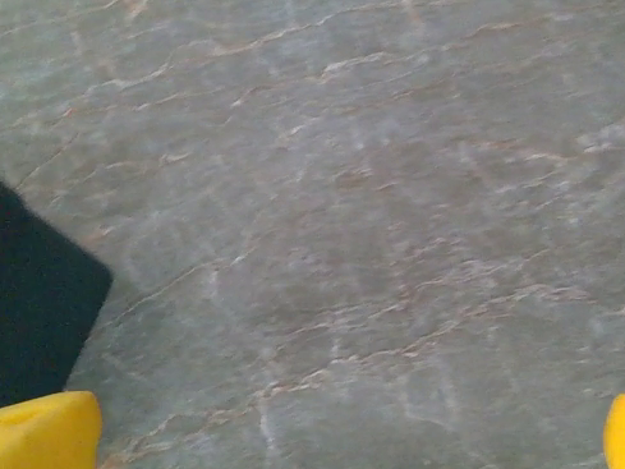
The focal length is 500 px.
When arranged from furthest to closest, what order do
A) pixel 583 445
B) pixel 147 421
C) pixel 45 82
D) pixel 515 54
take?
pixel 45 82, pixel 515 54, pixel 147 421, pixel 583 445

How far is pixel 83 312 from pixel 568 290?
7.78 inches

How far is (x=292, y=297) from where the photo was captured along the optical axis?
0.692 feet

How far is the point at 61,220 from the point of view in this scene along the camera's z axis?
25.1 centimetres

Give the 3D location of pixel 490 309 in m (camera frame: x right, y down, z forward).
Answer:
(0.070, 0.030, 0.193)

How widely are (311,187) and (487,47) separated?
0.121 m

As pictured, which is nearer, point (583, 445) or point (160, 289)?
point (583, 445)

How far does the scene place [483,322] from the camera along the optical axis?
0.191m

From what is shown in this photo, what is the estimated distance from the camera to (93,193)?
0.837ft

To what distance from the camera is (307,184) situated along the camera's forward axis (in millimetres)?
235

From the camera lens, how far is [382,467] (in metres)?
0.175

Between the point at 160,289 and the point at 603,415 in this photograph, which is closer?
the point at 603,415

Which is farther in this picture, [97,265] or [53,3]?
[53,3]

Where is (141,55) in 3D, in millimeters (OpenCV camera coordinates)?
(-99, -104, 296)

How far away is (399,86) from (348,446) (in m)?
0.172

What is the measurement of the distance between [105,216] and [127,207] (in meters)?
0.011

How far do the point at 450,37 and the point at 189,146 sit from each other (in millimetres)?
149

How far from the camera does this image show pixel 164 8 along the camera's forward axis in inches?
12.28

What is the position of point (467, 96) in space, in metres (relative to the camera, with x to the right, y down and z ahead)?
(0.077, -0.069, 0.242)

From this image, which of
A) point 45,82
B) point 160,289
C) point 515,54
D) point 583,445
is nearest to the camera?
point 583,445

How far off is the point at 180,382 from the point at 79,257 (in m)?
0.066

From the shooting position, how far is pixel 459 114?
23.8 cm

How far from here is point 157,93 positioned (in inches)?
10.98
